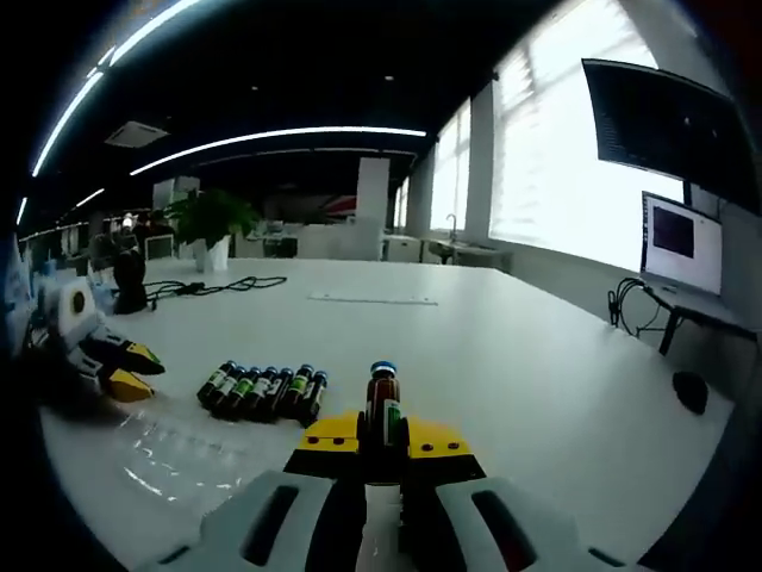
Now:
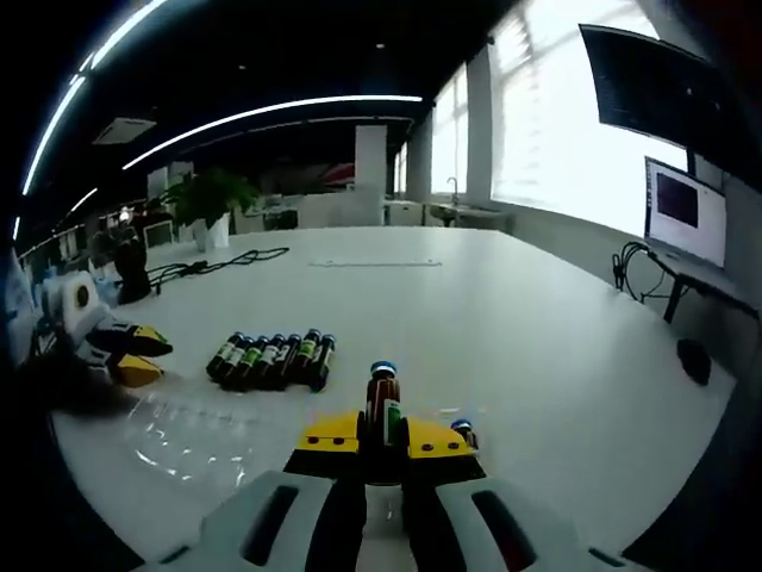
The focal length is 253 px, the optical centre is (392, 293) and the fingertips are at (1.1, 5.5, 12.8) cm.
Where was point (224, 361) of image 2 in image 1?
[215, 389]
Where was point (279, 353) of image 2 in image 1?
[270, 386]
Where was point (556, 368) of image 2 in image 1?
[550, 408]
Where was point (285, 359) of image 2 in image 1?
[276, 393]
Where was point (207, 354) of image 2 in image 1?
[199, 379]
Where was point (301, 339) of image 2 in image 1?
[294, 373]
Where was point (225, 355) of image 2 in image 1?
[217, 383]
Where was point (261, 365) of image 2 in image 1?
[252, 396]
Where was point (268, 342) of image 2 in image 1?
[260, 374]
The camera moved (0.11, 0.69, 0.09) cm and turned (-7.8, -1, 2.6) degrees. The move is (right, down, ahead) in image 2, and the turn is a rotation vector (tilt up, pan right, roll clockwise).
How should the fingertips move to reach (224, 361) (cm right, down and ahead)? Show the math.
In image 1: (215, 389)
Lens distortion: too large to triangulate
Depth ≈ 20.3 cm
Right of the camera ≈ -16.6 cm
Down from the camera ≈ 6.7 cm
From the fingertips = (right, down, depth) - fingertips = (-16.6, 6.7, 20.3) - (1.1, 5.5, 12.8) = (-17.7, 1.2, 7.5) cm
Between the fingers? no
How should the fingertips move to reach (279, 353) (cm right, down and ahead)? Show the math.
In image 1: (270, 386)
Lens distortion: too large to triangulate
Depth ≈ 22.1 cm
Right of the camera ≈ -10.9 cm
Down from the camera ≈ 5.7 cm
From the fingertips = (right, down, depth) - fingertips = (-10.9, 5.7, 22.1) - (1.1, 5.5, 12.8) = (-12.0, 0.2, 9.3) cm
Between the fingers? no
